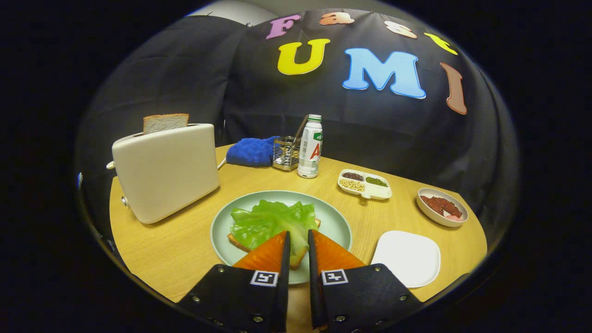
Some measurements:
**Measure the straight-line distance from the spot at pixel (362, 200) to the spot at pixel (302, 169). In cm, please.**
20.7 centimeters

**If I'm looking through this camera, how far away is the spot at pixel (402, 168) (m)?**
0.550 meters

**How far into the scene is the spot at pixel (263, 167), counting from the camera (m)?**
0.510 meters

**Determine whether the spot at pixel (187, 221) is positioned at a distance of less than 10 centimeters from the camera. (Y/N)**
N

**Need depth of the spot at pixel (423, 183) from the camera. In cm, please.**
52.1 centimeters

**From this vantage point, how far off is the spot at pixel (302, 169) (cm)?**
46.0 centimeters

